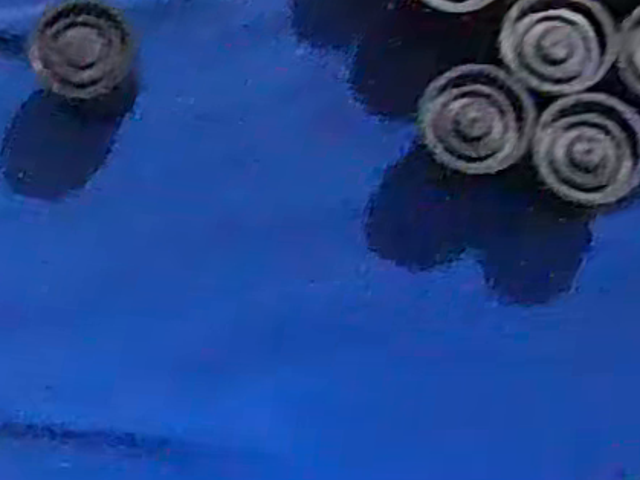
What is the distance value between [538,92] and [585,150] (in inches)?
0.92

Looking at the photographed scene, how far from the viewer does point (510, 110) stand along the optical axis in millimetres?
315

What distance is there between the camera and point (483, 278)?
324 millimetres

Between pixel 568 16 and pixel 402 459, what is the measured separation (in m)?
0.152

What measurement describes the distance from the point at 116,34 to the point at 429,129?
106mm

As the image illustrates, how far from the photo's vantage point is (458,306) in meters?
0.325

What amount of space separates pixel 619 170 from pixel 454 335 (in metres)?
0.072

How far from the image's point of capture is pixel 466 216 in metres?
0.327

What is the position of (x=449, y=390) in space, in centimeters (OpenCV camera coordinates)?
(4.1, 4.8, 32.0)

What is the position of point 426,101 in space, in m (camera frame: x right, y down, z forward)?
(0.034, -0.044, 0.321)

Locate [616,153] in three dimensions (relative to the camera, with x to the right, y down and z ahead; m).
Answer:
(0.091, -0.027, 0.311)

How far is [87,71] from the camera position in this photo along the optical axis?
32.1 centimetres

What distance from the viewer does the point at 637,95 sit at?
1.026 ft

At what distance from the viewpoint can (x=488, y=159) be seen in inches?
12.36

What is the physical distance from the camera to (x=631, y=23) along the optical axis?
32.1 centimetres

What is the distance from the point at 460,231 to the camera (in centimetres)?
32.8

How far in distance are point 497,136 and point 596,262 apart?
5.4cm
